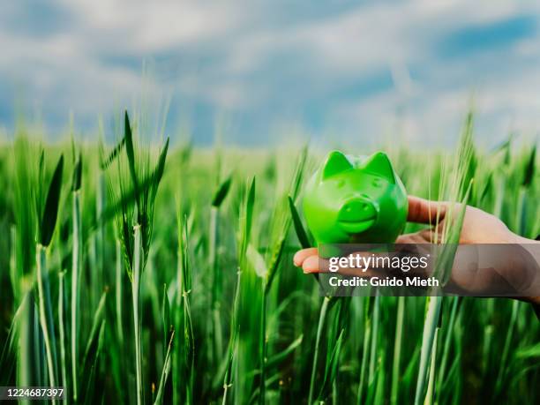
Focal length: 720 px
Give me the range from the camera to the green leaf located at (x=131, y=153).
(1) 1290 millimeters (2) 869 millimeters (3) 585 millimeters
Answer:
(3) 585 millimeters
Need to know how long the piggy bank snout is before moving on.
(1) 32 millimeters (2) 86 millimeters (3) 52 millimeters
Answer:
(1) 32 millimeters
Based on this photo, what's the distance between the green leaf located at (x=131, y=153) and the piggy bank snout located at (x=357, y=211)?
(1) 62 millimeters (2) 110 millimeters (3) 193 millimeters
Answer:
(3) 193 millimeters
